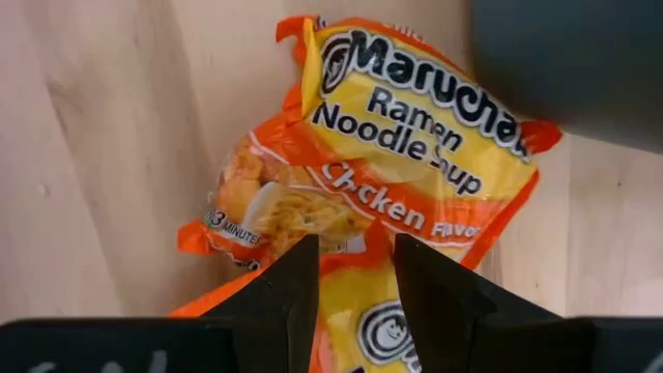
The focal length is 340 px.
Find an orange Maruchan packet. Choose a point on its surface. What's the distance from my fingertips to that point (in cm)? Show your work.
Where the fingertips would meet: at (361, 245), depth ≈ 10.9 cm
Orange Maruchan packet: at (392, 146), depth ≈ 12.1 cm
Forward = object depth - fingertip depth = 12.1 - 10.9 = 1.2 cm
Right of the fingertips ≈ 1.2 cm
Down from the fingertips ≈ -3.4 cm
Distance = √(forward² + right² + down²) = √(1.2² + 1.2² + (-3.4)²) = 3.8 cm
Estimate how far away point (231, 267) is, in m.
0.16
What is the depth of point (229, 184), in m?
0.13
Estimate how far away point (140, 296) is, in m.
0.15
